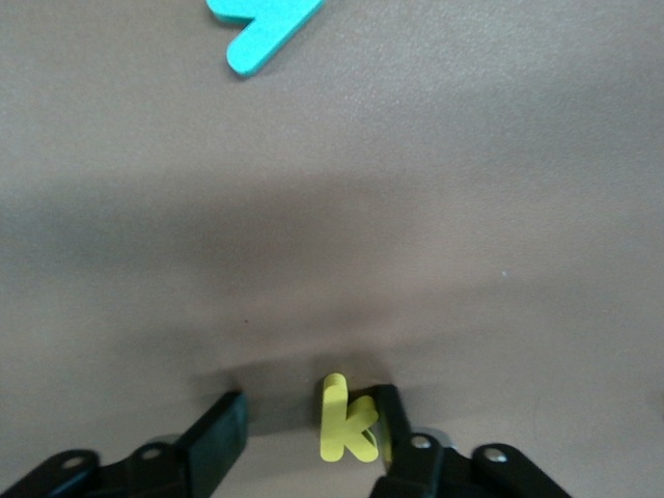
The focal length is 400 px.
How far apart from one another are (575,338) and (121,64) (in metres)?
0.179

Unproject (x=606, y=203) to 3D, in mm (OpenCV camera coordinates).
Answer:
(93, -17, 137)

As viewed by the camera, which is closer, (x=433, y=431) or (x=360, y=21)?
(x=360, y=21)

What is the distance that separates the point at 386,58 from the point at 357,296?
76 mm

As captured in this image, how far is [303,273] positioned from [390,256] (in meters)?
0.030

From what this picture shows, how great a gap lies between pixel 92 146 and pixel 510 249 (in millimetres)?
139

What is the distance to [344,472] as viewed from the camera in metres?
0.161

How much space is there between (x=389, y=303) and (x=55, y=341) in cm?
11.6

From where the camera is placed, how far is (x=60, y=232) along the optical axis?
12.7cm

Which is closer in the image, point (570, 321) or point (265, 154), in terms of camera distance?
point (265, 154)

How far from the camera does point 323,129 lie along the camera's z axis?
0.407 feet

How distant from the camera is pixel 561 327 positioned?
0.490ft

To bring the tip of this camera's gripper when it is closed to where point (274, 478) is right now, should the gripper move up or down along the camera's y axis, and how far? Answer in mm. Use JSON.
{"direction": "down", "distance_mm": 28}

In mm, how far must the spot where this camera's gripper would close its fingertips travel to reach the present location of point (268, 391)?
24

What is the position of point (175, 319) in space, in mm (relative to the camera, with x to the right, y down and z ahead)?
(-55, 23, 138)

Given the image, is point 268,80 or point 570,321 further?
point 570,321

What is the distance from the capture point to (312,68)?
0.119m

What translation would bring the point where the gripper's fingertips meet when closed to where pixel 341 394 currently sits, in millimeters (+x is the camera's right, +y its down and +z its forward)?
(13, -12, -21)

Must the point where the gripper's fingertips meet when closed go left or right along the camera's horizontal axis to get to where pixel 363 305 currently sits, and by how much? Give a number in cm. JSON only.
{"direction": "right", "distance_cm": 2.0}

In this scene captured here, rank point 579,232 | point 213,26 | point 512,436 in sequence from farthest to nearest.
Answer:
point 512,436, point 579,232, point 213,26

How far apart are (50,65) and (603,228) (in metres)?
0.183

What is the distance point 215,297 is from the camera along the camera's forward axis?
137 millimetres

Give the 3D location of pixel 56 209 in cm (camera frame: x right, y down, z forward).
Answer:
(-8.8, -1.4, 12.5)

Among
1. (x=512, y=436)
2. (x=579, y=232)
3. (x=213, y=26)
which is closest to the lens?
(x=213, y=26)

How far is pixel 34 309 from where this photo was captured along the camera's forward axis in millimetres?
134

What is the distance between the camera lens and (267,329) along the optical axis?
141mm

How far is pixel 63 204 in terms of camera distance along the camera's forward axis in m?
0.125
